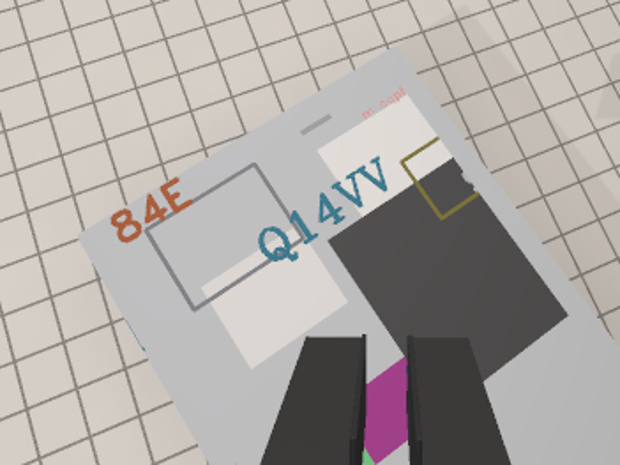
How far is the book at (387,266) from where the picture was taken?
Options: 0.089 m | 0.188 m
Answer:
0.188 m
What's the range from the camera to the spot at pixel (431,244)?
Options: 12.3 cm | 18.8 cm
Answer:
18.8 cm
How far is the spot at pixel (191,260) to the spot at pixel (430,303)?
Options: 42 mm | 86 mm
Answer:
86 mm
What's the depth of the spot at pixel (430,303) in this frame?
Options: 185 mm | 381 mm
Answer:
185 mm
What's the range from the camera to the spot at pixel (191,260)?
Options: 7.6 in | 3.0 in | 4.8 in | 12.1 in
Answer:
7.6 in
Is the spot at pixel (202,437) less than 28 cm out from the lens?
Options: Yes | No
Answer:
Yes
